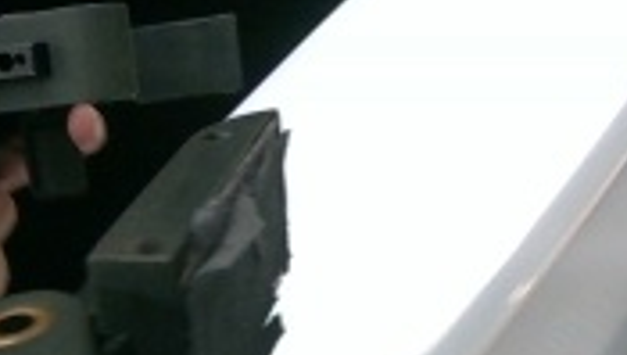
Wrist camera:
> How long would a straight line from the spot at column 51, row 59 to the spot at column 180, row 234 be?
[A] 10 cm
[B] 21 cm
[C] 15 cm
C
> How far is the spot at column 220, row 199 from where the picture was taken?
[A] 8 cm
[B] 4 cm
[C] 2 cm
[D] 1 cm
A
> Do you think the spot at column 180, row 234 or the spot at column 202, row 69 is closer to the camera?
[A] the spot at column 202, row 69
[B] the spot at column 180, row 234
B
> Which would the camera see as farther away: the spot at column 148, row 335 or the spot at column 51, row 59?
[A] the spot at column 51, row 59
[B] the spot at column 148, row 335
A
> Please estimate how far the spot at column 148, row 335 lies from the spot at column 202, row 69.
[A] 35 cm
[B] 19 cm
B
